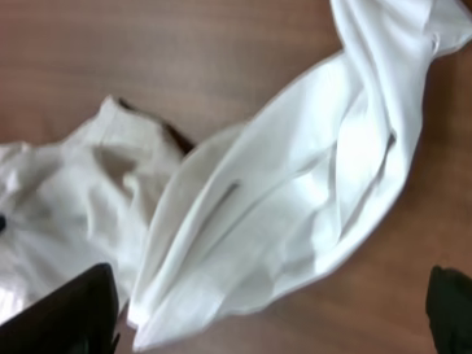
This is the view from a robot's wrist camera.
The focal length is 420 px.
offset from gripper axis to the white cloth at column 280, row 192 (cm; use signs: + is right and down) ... (-0.2, 10.4)
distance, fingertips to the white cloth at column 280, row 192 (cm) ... 22.6
